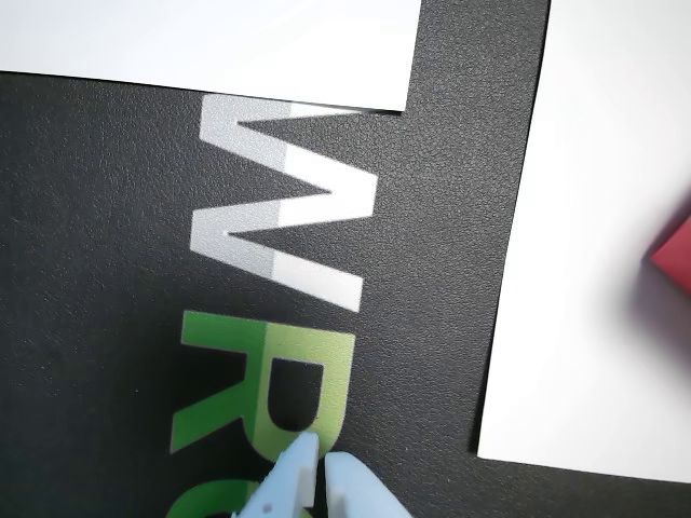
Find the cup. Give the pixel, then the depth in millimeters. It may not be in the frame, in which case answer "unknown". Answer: unknown
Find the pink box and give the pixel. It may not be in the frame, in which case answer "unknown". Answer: <676, 259>
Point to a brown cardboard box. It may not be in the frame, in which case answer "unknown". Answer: unknown
